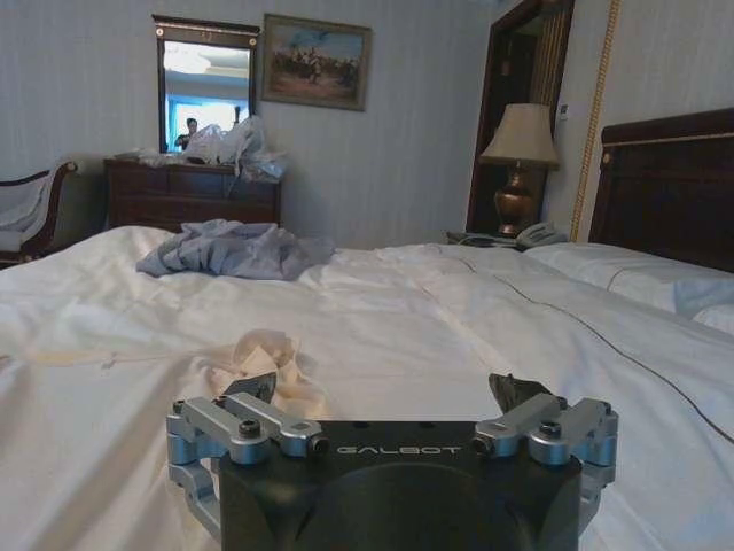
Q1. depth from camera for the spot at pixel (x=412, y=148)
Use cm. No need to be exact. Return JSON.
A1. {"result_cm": 371}

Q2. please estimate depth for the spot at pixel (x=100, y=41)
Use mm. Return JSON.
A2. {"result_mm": 3231}

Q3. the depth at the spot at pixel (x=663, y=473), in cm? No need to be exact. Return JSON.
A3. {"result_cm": 44}

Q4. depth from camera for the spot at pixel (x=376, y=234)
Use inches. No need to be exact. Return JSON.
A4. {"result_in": 151}

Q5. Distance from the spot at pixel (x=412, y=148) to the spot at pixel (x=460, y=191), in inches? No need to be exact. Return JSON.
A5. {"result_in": 22}

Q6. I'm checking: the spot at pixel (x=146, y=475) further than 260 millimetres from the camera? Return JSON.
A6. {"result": true}

